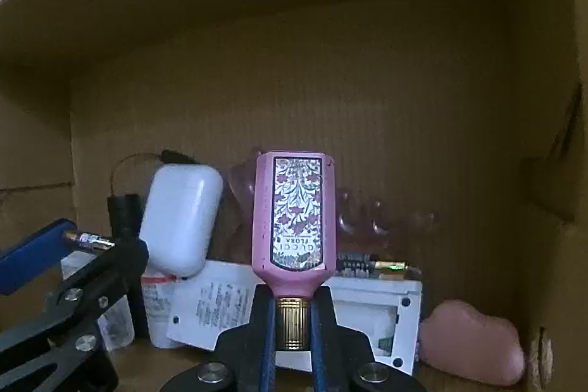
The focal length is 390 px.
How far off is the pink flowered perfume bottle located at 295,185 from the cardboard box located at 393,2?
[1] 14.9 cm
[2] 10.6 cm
[2] 10.6 cm
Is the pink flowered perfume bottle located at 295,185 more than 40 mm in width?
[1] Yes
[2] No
[2] No
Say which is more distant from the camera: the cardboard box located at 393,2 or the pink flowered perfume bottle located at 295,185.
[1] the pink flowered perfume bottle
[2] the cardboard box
[2] the cardboard box
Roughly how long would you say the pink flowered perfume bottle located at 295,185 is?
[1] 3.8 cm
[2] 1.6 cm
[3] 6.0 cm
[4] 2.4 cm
[3] 6.0 cm
